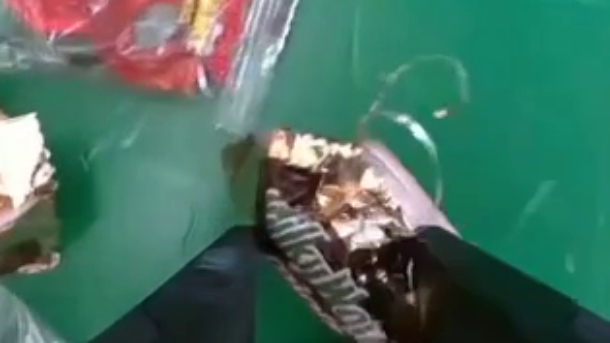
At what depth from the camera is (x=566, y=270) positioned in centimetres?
12.2

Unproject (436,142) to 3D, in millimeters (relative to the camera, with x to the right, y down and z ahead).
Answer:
(25, -6, 123)

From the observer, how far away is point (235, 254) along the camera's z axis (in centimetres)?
9.2

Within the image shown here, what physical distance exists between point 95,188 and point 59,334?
0.027m

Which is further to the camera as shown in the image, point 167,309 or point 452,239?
point 452,239

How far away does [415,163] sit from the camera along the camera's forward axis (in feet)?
0.399

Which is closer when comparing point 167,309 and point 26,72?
point 167,309

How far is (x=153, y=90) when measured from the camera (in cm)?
11.8

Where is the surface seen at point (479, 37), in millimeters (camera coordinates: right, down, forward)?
(35, -27, 125)

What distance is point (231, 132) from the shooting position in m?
0.118

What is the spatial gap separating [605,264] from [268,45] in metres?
0.077

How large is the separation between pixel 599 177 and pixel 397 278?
51mm

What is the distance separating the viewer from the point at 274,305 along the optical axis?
0.382 feet

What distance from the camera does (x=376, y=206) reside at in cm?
10.2

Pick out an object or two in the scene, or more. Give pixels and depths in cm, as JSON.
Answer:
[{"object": "gold-brown candy", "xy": [332, 239], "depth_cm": 10.1}]

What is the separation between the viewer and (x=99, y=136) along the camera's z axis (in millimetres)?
118

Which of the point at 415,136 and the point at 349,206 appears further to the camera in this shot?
the point at 415,136

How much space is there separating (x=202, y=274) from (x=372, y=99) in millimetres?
55
